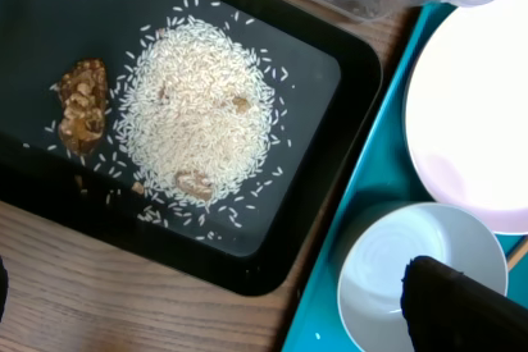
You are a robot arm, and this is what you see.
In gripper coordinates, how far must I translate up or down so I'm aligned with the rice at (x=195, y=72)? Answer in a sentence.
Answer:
Go 23 mm down.
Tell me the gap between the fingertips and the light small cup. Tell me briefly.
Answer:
Approximately 270 mm.
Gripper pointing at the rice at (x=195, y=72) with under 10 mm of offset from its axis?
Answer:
no
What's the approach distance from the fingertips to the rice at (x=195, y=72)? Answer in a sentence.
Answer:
That'd be 206 mm.
